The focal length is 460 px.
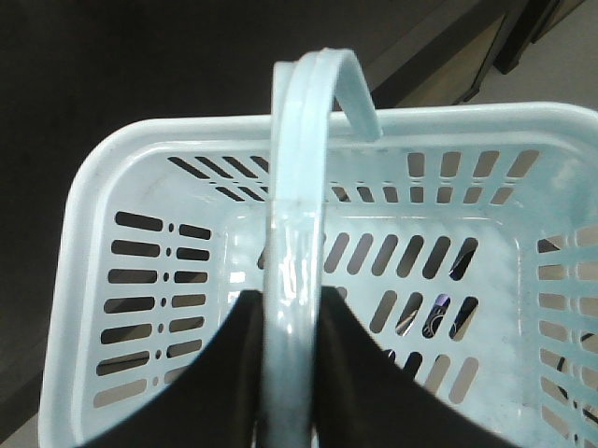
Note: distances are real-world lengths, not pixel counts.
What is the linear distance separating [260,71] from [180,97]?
0.101 m

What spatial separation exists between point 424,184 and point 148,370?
0.665ft

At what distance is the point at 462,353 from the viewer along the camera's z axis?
0.306m

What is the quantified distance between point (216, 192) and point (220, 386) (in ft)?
0.861

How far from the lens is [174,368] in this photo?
30.6 centimetres

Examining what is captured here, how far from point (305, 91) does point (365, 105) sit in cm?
6.0

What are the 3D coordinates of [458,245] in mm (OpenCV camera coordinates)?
(114, 27, 320)

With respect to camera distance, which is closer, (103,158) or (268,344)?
(268,344)

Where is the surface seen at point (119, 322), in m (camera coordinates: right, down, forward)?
(-0.099, 0.065, 0.260)

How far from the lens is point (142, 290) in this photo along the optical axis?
28.1cm

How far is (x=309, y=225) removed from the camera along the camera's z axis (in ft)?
0.335

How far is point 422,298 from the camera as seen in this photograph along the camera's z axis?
321mm

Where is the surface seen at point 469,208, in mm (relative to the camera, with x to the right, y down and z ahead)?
(119, 1, 314)

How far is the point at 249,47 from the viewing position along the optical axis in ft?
1.850

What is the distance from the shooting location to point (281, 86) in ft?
0.388

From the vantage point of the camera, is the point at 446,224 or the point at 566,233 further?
the point at 446,224

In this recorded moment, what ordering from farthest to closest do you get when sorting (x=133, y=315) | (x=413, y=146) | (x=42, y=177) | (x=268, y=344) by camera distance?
(x=42, y=177), (x=133, y=315), (x=413, y=146), (x=268, y=344)

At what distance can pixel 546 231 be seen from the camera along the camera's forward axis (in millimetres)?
272

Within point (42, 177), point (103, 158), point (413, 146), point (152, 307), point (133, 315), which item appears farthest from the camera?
point (42, 177)

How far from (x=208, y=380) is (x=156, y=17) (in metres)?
0.609

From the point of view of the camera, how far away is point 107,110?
0.562m

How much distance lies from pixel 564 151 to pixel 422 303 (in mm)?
151

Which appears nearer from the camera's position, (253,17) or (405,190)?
(405,190)
